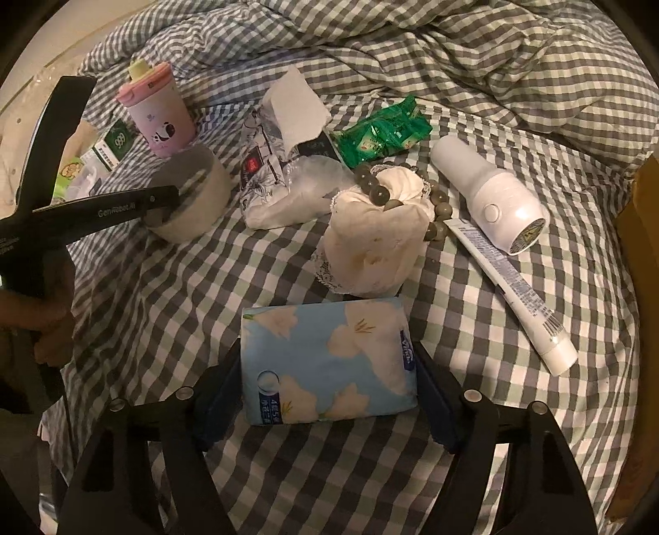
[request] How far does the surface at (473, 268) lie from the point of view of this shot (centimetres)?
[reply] 13.3 cm
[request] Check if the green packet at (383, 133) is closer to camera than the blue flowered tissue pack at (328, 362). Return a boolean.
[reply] false
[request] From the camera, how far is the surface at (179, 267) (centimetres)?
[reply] 16.2 cm
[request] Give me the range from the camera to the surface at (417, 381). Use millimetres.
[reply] 90 mm
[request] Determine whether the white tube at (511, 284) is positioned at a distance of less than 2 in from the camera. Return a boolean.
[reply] false
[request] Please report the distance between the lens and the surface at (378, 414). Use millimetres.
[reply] 87 mm
